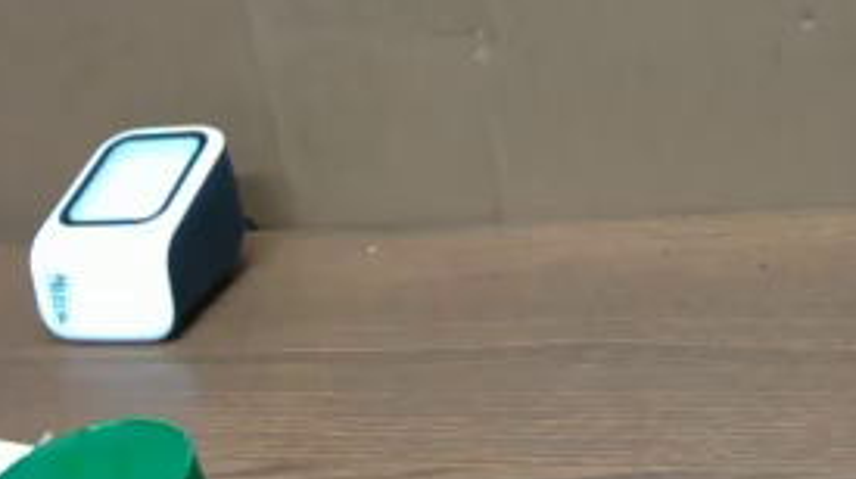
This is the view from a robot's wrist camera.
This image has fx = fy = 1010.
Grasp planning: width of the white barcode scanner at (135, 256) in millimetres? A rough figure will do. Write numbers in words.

one hundred fifteen millimetres

